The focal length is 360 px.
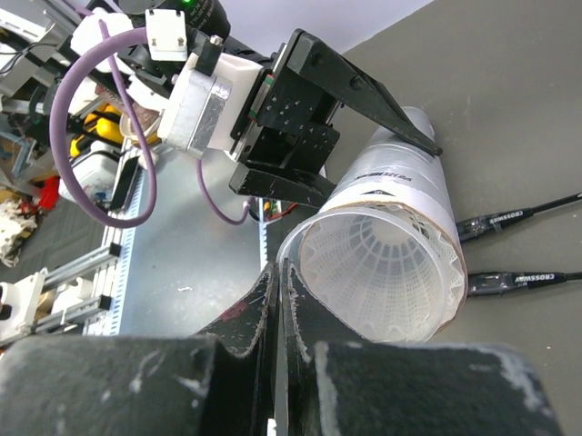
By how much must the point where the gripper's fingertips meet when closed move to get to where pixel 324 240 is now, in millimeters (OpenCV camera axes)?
(18, -12, 9)

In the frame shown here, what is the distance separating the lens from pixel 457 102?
48.4 cm

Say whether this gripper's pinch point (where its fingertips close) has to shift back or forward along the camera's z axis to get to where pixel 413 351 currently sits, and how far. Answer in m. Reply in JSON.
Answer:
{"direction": "back", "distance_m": 0.115}

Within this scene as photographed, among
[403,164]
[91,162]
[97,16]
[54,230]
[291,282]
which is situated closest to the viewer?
[291,282]

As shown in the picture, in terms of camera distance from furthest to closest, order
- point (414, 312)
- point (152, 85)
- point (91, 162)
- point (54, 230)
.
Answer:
point (54, 230) → point (91, 162) → point (152, 85) → point (414, 312)

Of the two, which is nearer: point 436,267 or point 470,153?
point 436,267

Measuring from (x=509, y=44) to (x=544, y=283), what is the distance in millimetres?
334

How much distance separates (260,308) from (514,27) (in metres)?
0.576

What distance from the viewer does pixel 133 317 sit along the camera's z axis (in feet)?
2.202

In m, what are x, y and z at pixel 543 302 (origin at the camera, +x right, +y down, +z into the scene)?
(0.246, 0.079, 0.343)

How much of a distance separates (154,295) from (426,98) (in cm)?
57.2

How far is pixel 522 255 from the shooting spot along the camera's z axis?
1.208ft

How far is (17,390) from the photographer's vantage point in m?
0.031

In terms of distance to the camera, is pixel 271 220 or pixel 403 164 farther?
pixel 271 220

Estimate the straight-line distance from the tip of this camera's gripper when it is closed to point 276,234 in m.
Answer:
0.413

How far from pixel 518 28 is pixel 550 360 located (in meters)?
0.425

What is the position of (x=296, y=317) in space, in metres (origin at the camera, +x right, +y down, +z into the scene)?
(0.001, 0.024, 0.089)

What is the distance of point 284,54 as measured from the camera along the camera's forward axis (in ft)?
0.690

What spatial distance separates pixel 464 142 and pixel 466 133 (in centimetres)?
1.4

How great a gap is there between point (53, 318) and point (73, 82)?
0.813 m

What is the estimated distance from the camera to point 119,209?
0.848 m

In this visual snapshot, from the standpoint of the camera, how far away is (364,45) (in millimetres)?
634

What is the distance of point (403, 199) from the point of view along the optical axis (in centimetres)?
13.5

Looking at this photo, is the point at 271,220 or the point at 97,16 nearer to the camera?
the point at 97,16

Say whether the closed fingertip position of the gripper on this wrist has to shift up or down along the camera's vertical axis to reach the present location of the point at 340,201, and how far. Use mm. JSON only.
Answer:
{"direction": "up", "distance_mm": 28}

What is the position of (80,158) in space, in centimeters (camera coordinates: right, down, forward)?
(-125.6, -37.3, 210.9)

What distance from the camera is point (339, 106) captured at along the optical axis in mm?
284
